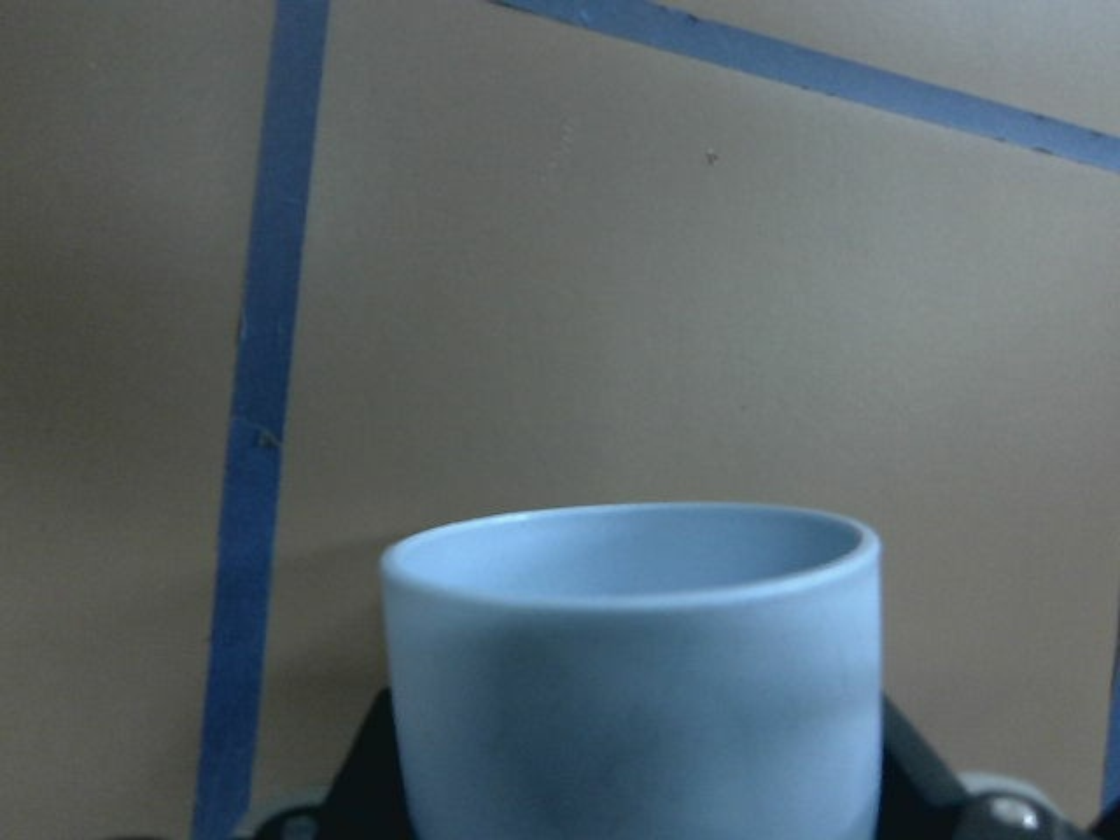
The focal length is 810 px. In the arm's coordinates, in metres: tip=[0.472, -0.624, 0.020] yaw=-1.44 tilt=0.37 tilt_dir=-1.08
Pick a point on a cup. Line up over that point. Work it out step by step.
Cup: pixel (616, 672)
Where the gripper would land: (624, 715)
Gap right in the picture ≈ -0.022 m
Gap up in the picture ≈ 0.023 m
Picture right, in the arm's axes = (cos(yaw), sin(yaw)) = (cos(-1.44), sin(-1.44)) = (0.130, -0.991)
Picture up, in the arm's axes = (-sin(yaw), cos(yaw)) = (0.991, 0.130)
Move = gap right * picture right + gap up * picture up = -0.022 * (0.130, -0.991) + 0.023 * (0.991, 0.130) = (0.020, 0.025) m
New position = tip + move = (0.472, -0.624) + (0.020, 0.025) = (0.492, -0.599) m
Length of the move = sqrt(0.020^2 + 0.025^2) = 0.032 m
Lined up to begin with (within 0.02 m)? 0.032 >= 0.02, so no
